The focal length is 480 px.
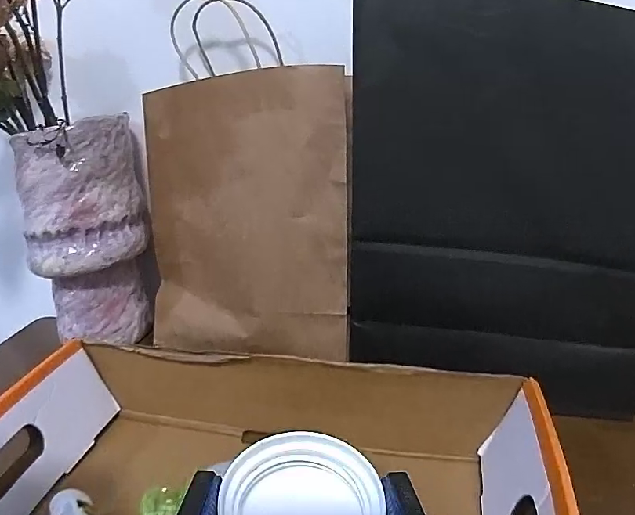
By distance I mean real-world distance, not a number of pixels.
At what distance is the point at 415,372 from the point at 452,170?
144 mm

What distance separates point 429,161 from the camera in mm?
330

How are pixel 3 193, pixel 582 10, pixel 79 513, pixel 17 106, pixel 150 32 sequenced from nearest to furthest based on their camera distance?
1. pixel 79 513
2. pixel 582 10
3. pixel 17 106
4. pixel 150 32
5. pixel 3 193

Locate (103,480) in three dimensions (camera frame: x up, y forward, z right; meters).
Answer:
(-0.145, 0.276, -0.146)

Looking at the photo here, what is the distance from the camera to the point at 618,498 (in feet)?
0.807

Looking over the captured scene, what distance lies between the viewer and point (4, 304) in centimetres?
61.5

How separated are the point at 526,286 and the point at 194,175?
0.984 feet

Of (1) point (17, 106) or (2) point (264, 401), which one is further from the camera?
(1) point (17, 106)

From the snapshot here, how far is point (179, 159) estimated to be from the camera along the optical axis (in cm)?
43.7

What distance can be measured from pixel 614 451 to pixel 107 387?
400mm

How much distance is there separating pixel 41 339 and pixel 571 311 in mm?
550

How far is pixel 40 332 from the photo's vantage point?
52.1cm

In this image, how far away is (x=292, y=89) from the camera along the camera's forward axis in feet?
1.274

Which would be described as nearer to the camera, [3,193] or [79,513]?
[79,513]

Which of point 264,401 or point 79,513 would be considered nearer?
point 79,513

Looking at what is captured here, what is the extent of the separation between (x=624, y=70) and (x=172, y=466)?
0.422m

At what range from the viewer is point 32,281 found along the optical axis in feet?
1.924

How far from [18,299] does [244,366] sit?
19.13 inches

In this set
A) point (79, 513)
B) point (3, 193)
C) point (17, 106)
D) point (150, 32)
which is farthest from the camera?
point (3, 193)

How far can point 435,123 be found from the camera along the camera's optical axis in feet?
1.058

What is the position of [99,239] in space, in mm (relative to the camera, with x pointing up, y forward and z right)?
(24, 418, -201)

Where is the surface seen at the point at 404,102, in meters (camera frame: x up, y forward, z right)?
(0.111, 0.324, 0.061)

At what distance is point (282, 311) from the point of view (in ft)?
1.374
